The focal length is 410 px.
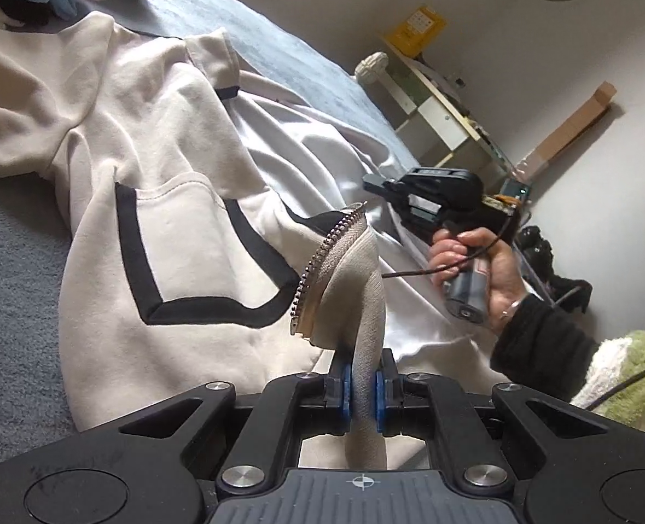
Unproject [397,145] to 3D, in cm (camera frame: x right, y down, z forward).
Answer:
(19.4, -30.7, 104.1)

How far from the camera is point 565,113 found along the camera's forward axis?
1.669 m

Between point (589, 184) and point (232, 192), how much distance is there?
1.827 meters

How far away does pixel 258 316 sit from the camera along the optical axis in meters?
0.273

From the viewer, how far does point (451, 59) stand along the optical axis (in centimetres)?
202.7

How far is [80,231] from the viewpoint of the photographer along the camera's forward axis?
0.200 metres

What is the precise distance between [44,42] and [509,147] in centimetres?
200.2

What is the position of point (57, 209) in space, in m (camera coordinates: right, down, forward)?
(-0.164, -0.031, 0.213)

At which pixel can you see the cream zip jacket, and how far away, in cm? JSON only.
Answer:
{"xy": [156, 208], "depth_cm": 26.5}

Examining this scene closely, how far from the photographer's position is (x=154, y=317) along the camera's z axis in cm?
21.0

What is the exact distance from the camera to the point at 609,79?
1519 millimetres

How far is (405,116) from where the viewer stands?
5.721 ft

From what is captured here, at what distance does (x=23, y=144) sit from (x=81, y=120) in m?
0.062

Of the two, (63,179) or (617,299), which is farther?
(617,299)

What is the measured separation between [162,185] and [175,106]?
91 millimetres

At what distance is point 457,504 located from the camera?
0.172ft

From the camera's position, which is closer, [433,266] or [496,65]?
[433,266]

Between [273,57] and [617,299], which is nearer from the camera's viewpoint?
[273,57]
